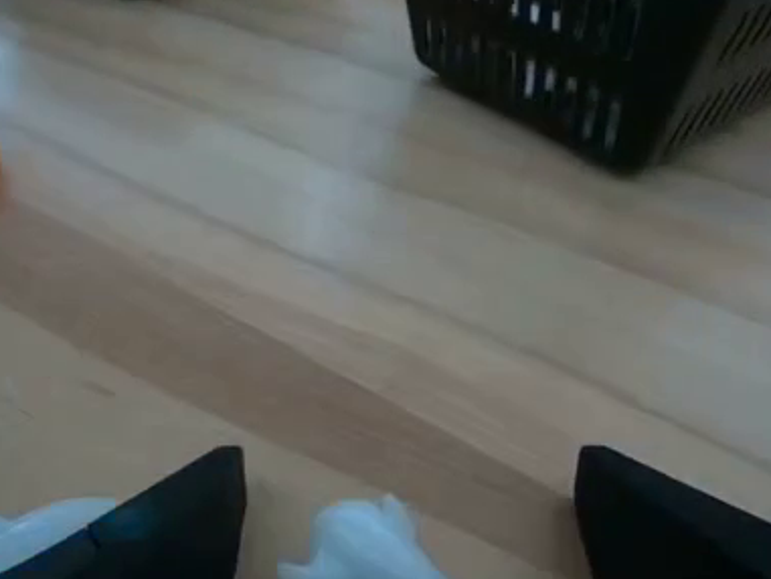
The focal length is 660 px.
Lining the jaws up with the white ghost-shaped trinket at pixel (391, 575) requires a translation of 0.2in left and 0.3in down.
